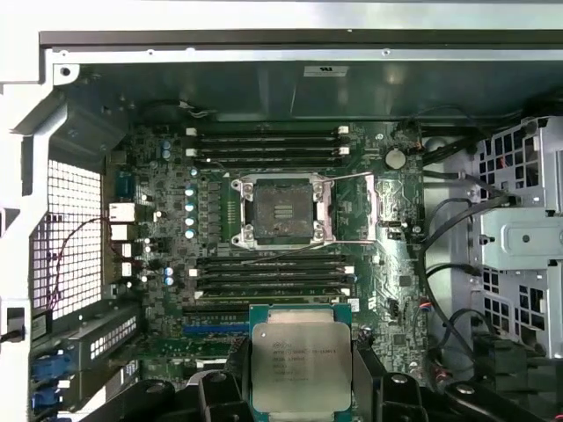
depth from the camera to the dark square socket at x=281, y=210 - 13.7 inches
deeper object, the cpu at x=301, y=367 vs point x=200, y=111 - Point x=200, y=111
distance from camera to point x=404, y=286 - 13.8 inches
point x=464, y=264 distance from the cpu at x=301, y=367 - 11.2 inches
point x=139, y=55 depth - 7.9 inches
